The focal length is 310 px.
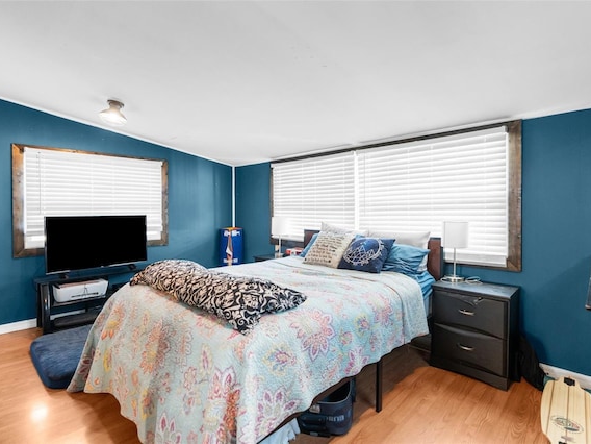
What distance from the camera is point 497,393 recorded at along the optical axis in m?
2.26

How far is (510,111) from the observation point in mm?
2509

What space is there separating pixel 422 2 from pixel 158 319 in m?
2.12

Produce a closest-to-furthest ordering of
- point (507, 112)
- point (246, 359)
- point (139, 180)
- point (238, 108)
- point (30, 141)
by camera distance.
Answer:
point (246, 359)
point (507, 112)
point (238, 108)
point (30, 141)
point (139, 180)

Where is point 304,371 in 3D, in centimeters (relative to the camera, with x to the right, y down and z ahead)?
(5, 72, 151)

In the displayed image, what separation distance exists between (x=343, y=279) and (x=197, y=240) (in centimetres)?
335

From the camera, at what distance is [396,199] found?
3465 millimetres

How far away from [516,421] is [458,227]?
1429 mm

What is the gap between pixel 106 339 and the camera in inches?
85.3

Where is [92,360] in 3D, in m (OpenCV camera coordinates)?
(-1.51, 1.03, 2.39)

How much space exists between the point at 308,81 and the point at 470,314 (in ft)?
7.36

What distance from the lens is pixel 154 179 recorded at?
4.69 m

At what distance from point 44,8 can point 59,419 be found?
256 cm

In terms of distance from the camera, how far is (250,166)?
5392 mm

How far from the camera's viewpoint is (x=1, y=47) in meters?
2.48

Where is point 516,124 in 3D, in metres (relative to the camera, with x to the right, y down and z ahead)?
(1.91, -0.84, 2.60)

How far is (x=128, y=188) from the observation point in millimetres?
4451

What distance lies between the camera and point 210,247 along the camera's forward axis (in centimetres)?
539

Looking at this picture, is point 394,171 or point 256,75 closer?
point 256,75

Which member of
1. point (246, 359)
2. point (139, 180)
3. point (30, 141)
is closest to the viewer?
point (246, 359)

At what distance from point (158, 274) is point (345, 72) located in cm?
191

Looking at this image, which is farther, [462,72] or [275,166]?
[275,166]

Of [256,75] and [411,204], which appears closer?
[256,75]
